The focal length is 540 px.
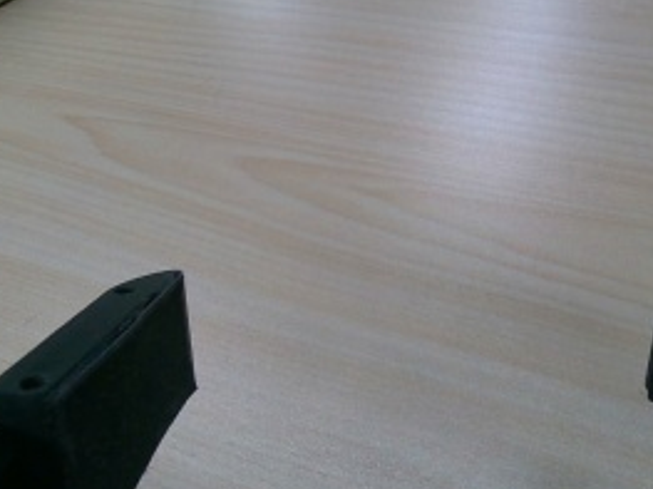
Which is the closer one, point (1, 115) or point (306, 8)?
point (1, 115)

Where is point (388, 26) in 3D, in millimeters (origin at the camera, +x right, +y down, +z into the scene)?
(31, -107, 265)

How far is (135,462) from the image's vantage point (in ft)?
0.248

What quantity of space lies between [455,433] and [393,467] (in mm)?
17

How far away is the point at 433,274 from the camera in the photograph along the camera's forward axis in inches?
6.26

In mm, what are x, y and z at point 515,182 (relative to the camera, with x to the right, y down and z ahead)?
(65, -21, 181)

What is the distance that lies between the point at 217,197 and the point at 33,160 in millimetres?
81

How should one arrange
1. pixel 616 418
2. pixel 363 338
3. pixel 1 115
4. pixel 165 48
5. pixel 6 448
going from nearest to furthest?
pixel 6 448 < pixel 616 418 < pixel 363 338 < pixel 1 115 < pixel 165 48

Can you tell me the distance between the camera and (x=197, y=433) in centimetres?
13.4

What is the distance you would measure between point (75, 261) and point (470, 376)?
5.00 inches

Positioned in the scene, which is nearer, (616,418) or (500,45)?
(616,418)

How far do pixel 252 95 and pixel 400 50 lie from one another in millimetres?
72

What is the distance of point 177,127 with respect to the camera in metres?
0.223

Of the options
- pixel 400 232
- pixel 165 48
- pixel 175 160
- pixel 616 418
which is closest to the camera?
pixel 616 418

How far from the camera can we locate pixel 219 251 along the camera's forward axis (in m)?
0.174

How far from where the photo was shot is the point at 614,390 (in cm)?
12.8

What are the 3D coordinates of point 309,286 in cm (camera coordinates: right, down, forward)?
(-0.5, 1.3, 16.1)

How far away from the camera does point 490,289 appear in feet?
0.502

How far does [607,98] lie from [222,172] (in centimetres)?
15.4

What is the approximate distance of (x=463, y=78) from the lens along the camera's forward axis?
0.228 metres

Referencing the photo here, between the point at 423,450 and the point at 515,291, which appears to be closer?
the point at 423,450

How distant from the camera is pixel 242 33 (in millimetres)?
272

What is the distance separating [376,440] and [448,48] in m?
0.186
